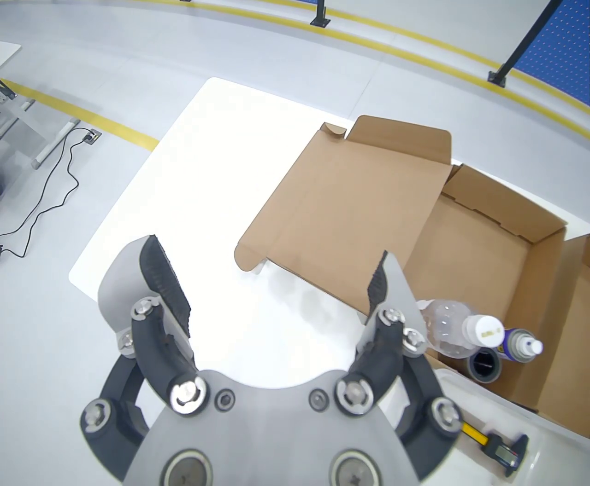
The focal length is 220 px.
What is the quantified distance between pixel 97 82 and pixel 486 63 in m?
3.150

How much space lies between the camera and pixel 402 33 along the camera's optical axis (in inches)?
66.12

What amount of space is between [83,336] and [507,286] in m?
1.736

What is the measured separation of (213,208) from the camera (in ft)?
1.508

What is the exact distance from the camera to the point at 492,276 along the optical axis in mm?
377

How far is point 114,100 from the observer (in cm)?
163.8

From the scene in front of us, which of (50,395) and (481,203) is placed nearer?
(481,203)

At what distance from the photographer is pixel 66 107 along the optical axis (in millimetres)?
1670

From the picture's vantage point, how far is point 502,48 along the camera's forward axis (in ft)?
5.091

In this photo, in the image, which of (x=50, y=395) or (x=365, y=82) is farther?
(x=365, y=82)

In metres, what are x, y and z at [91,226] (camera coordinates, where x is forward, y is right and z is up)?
(1.344, -1.191, 0.122)

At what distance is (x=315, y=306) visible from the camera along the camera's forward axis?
393 millimetres

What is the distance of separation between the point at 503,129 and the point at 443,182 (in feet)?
5.638

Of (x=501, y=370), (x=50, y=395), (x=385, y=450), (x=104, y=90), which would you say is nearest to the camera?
(x=385, y=450)

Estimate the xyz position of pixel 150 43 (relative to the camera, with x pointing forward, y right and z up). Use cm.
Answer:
(182.4, -115.5, 180.2)

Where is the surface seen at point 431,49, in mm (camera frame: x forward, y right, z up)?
(1608, 1208, 1560)

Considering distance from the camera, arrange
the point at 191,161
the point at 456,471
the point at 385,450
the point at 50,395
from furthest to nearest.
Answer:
the point at 50,395 > the point at 191,161 > the point at 456,471 > the point at 385,450

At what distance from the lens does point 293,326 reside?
388mm

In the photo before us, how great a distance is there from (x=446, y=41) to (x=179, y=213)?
2.522 meters

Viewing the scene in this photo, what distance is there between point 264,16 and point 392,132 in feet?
7.770

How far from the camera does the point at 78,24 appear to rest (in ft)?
6.843

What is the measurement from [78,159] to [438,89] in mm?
2636

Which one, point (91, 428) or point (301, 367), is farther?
point (301, 367)
